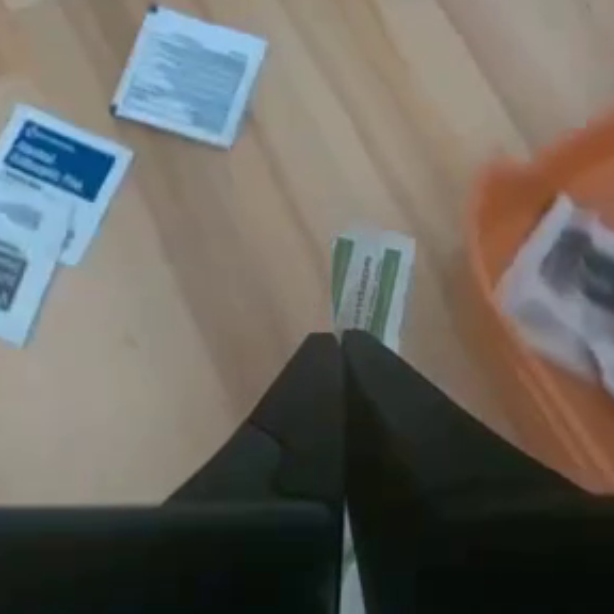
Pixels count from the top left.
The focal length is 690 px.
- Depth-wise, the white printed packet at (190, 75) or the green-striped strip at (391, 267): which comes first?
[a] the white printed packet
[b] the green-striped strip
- [b]
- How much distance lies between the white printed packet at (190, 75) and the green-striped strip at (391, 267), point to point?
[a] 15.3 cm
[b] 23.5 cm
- [a]
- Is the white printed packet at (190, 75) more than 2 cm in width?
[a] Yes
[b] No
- [a]
